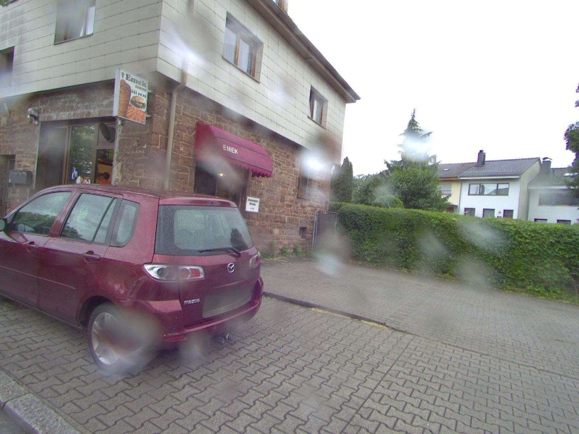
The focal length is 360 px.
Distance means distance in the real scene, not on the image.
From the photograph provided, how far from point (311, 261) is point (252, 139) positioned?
169 inches

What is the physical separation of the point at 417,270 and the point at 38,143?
11.9 meters

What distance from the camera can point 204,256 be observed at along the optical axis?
124 inches

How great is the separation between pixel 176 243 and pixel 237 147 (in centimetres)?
613

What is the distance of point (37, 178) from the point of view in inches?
386

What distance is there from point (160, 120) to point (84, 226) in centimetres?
464

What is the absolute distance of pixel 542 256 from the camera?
1030 cm

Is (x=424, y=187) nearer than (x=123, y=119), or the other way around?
(x=123, y=119)

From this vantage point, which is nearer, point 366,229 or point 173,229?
point 173,229

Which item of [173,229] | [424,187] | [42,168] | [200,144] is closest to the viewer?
[173,229]

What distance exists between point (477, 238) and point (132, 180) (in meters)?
9.98

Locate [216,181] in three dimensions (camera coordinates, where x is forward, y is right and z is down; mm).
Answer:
(9622, -1953, -918)

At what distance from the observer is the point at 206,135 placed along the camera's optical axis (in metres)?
8.43

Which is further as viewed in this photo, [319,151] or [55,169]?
[319,151]

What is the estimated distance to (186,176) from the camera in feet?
27.7

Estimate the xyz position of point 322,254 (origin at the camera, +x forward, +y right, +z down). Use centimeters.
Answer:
(1363, 128, 140)

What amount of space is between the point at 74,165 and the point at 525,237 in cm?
1298

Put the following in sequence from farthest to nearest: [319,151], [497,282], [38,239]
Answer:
1. [319,151]
2. [497,282]
3. [38,239]

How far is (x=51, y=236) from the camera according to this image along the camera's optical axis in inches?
137

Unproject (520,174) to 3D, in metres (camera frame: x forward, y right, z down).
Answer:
(35.58, 23.24, -4.16)

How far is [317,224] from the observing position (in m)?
14.1

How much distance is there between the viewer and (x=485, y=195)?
38379 mm

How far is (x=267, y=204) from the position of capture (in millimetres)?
11444
